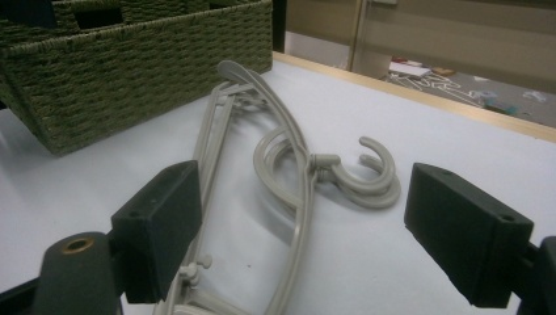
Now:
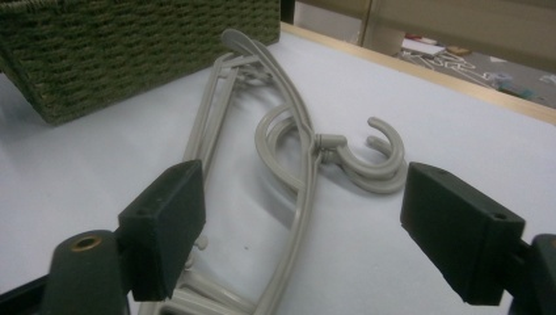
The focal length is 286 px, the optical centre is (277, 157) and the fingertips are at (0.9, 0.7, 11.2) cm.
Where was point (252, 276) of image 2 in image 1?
[256, 292]
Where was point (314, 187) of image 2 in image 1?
[311, 204]
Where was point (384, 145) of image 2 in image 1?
[376, 162]
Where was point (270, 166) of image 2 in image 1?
[269, 185]
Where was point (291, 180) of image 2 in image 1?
[290, 198]
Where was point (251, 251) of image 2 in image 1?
[253, 269]
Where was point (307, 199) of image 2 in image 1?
[305, 216]
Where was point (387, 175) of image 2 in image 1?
[381, 190]
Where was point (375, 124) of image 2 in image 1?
[366, 142]
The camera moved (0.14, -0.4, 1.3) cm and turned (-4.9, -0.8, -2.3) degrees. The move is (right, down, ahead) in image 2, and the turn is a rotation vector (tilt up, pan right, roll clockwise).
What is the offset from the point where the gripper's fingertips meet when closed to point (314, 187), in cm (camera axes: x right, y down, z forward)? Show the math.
Same point in image 1: (311, 204)
Lens distortion: small
Without the rotation = (311, 204) rotated by (4.9, 0.8, 2.3) degrees = (313, 181)
Disparity in y = 181 - 187 = -6 px, too small to triangulate
Estimated depth ≈ 24.7 cm
Right of the camera = (x - centre x) * depth / focal length = (314 - 277) * 24.7 / 286 = 3.2 cm
Down from the camera = (y - centre y) * depth / focal length = (187 - 157) * 24.7 / 286 = 2.6 cm
Offset = (right, down, depth) - fingertips = (3.2, 2.6, 24.7) - (0.9, 0.7, 11.2) = (2.3, 1.9, 13.5) cm
Would the fingertips close on that exact spot? no
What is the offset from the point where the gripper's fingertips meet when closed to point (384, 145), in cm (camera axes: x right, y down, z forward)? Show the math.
Same point in image 1: (376, 162)
Lens distortion: small
Without the rotation = (376, 162) rotated by (4.9, 0.8, 2.3) degrees = (381, 142)
Disparity in x = 381 - 384 = -3 px, too small to triangulate
Estimated depth ≈ 29.2 cm
Right of the camera = (x - centre x) * depth / focal length = (384 - 277) * 29.2 / 286 = 10.9 cm
Down from the camera = (y - centre y) * depth / focal length = (145 - 157) * 29.2 / 286 = -1.2 cm
Offset = (right, down, depth) - fingertips = (10.9, -1.2, 29.2) - (0.9, 0.7, 11.2) = (10.0, -1.9, 18.0) cm
Would the fingertips close on that exact spot? no
